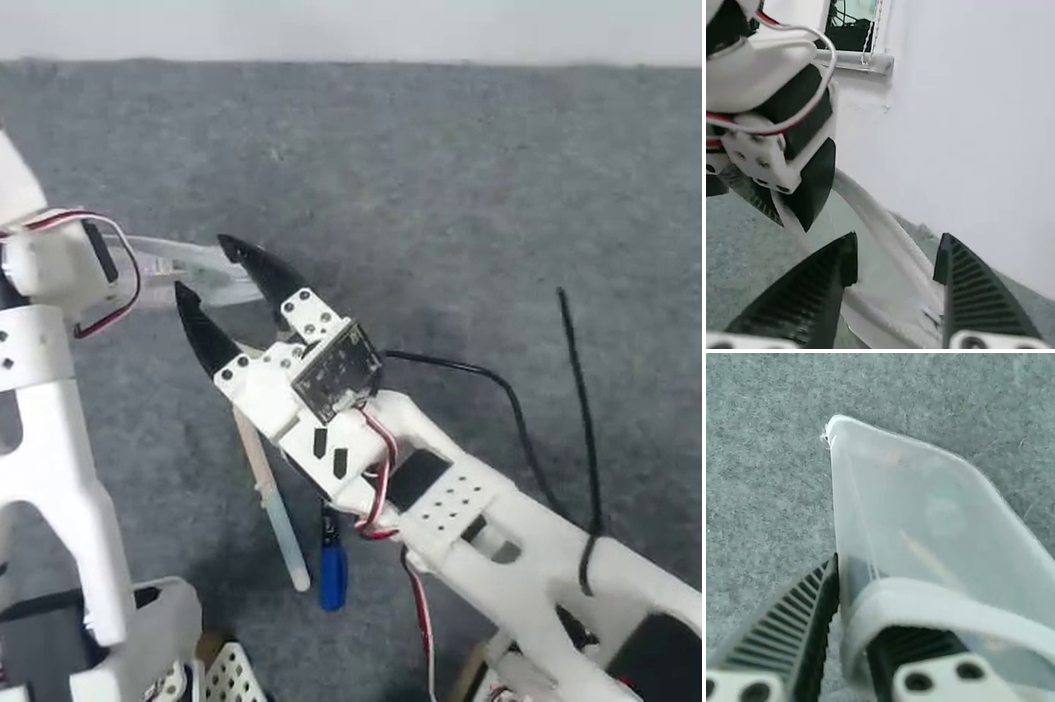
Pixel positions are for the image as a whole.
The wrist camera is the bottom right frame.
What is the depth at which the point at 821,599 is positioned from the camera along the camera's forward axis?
0.104 m

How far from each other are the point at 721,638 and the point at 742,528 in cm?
9.1

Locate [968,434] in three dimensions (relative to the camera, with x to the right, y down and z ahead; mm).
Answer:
(82, -86, 307)

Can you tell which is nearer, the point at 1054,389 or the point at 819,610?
the point at 819,610

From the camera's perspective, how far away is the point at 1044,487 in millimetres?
315

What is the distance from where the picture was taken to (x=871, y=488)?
0.252 metres

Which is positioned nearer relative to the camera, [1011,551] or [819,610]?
[819,610]

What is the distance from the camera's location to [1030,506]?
1.015ft

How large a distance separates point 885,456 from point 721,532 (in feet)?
0.488

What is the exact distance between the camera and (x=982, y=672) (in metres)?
0.071

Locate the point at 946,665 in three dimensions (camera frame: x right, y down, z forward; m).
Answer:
(0.015, 0.031, 0.074)

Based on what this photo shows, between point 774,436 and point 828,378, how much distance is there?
70 millimetres

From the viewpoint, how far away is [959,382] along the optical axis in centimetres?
30.9

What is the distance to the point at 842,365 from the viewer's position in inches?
11.40

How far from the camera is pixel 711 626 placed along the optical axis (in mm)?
263

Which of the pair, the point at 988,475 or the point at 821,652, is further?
the point at 988,475

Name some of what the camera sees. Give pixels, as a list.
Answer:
- translucent pouch (932,534)
